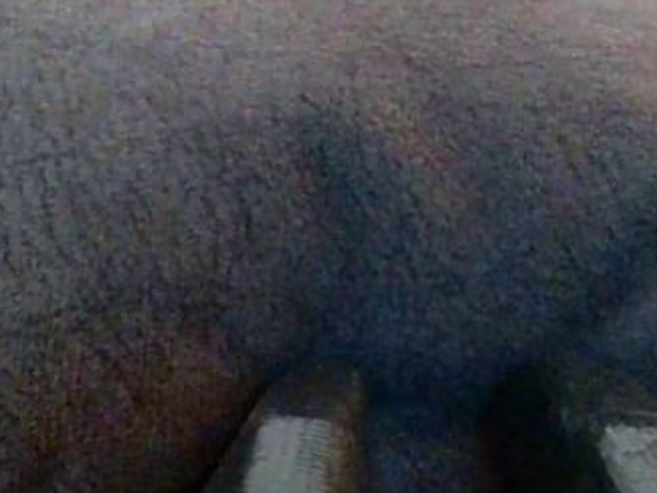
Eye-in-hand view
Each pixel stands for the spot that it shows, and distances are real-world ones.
The segment joining the spot at pixel (427, 237) and the spot at pixel (219, 128) has a length of 2.8 centimetres.
From the viewpoint of this photo, the spot at pixel (128, 172) is 9.6 centimetres away.
From the lens, the spot at pixel (3, 447) is about 8.8 centimetres away.
The spot at pixel (587, 439) is at a depth of 7.4 centimetres.
The spot at pixel (219, 128) lies at roughly 9.9 centimetres from the camera.
The distance from the camera to the spot at pixel (401, 174) is 9.9 centimetres.
The spot at pixel (316, 358) has a depth from the camera of 9.7 centimetres.
The depth of the spot at pixel (427, 237) is 9.8 centimetres.
